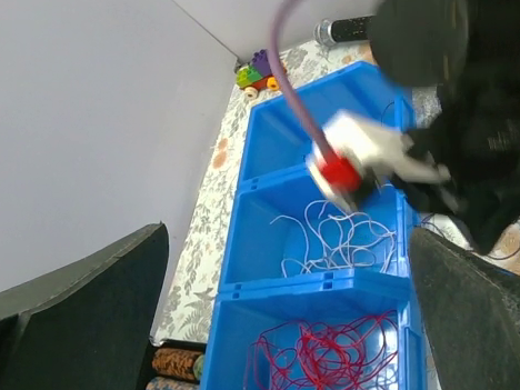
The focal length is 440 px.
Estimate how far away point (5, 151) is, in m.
0.646
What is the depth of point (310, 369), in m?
0.544
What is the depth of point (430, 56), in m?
0.197
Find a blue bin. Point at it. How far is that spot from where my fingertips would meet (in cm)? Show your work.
Where the fingertips would meet: pixel (288, 236), depth ≈ 14.9 cm
Blue bin: pixel (331, 301), depth ≈ 49.2 cm
Forward = object depth - fingertip depth = 49.2 - 14.9 = 34.3 cm
Right of the fingertips ≈ 4.6 cm
Down from the fingertips ≈ 11.5 cm
Straight-line distance = √(forward² + right² + down²) = √(34.3² + 4.6² + 11.5²) = 36.5 cm
